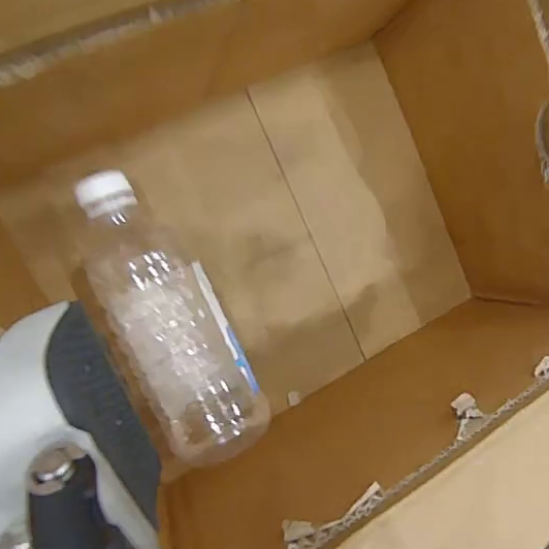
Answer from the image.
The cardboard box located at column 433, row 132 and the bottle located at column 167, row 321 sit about 236 mm from each other.
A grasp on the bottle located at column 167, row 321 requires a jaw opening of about 61 mm.
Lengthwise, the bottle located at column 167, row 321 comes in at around 187 mm.
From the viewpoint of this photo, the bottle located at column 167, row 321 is 292 mm away.
